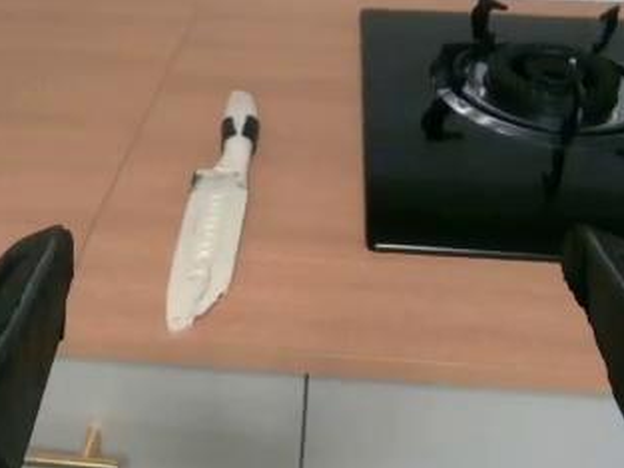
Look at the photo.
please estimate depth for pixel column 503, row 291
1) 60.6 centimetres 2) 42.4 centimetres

2) 42.4 centimetres

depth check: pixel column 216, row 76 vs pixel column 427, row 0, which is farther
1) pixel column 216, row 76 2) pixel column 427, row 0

2) pixel column 427, row 0

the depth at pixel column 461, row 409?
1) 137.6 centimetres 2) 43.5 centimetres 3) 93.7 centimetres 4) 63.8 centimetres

2) 43.5 centimetres

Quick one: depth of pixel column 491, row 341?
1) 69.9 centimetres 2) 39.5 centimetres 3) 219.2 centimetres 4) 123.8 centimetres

2) 39.5 centimetres

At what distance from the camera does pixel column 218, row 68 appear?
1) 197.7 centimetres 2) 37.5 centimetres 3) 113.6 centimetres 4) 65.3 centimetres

4) 65.3 centimetres

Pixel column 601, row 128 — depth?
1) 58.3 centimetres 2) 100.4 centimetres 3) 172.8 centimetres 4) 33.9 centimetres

1) 58.3 centimetres

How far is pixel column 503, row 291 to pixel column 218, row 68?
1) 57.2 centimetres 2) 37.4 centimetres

2) 37.4 centimetres

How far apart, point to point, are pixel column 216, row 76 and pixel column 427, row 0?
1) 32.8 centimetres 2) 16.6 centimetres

1) 32.8 centimetres

